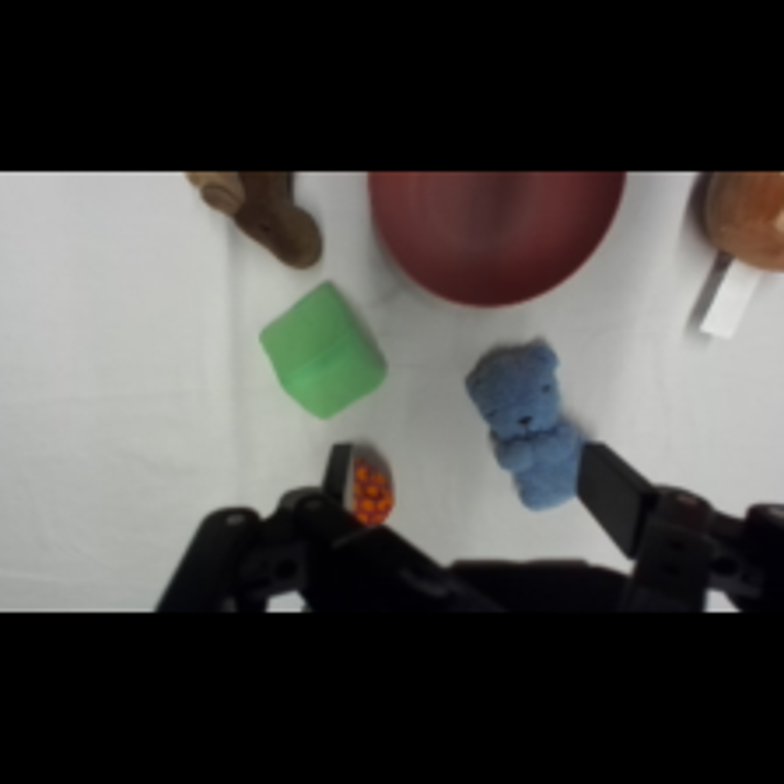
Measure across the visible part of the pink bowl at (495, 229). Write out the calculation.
Real span ~ 15.8 cm
Opposite edges: (379, 239), (600, 239)
Span in pixels = 600 - 379 = 221 px
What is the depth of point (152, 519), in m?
0.435
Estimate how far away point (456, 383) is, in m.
0.390
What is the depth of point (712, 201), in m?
0.313
